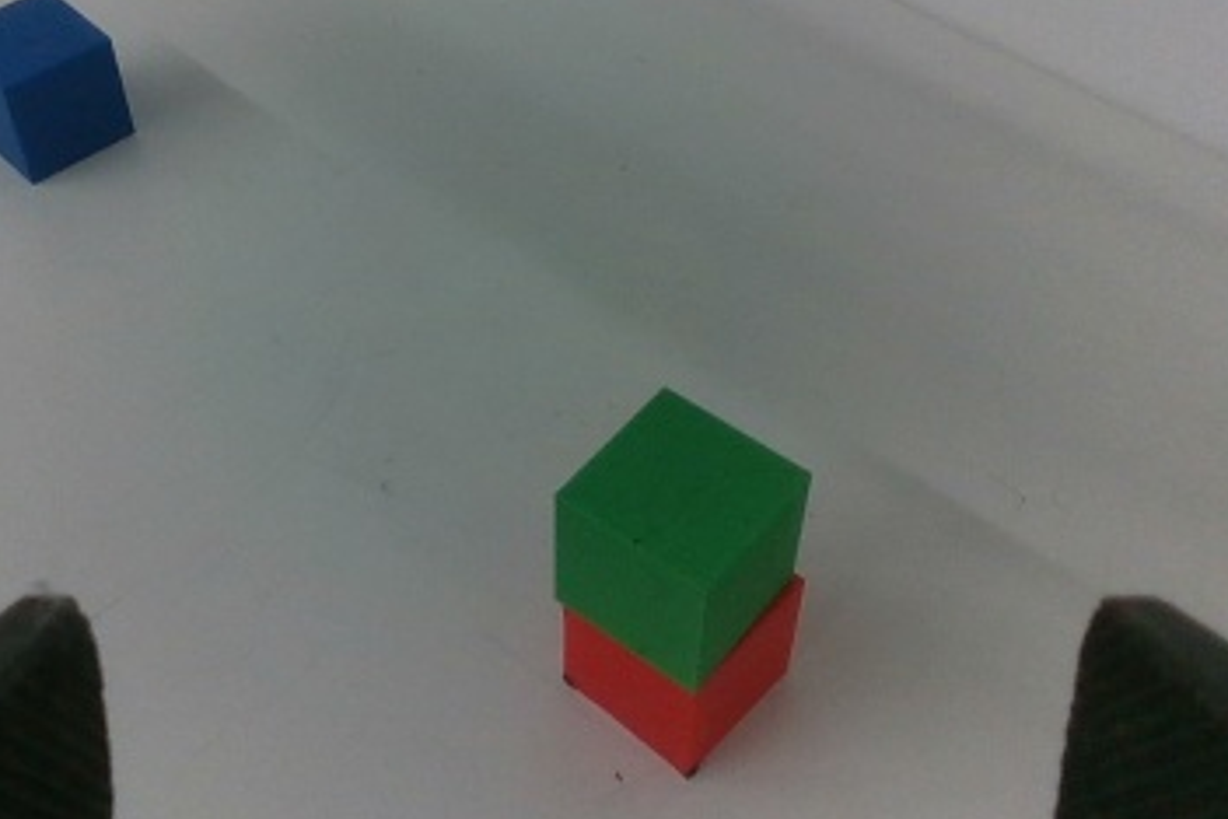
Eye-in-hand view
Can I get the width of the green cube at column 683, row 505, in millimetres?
about 64 mm
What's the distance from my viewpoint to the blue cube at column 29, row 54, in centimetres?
about 62.9 cm
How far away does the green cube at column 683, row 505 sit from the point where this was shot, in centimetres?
about 41.4 cm
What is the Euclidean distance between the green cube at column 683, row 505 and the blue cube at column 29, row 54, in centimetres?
about 35.3 cm
